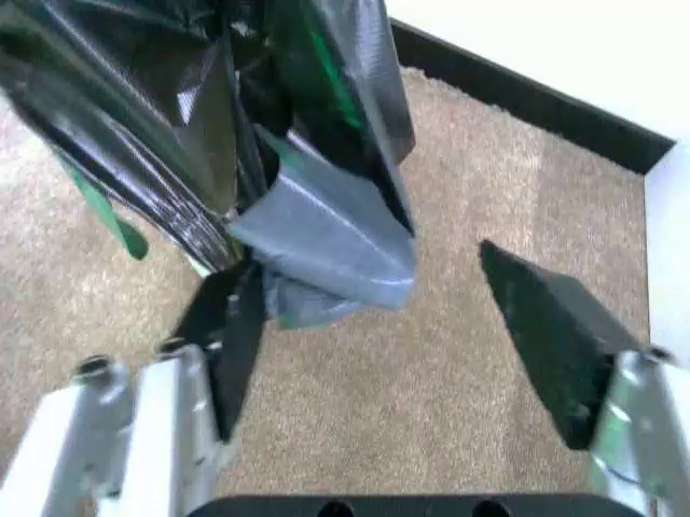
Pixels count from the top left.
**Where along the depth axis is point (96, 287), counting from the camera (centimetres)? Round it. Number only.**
40

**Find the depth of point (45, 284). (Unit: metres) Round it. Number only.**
0.39

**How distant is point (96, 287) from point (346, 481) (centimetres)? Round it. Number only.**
32

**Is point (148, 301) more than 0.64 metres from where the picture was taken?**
nope

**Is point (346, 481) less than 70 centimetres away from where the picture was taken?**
yep

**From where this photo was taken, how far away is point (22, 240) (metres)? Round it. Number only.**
0.41

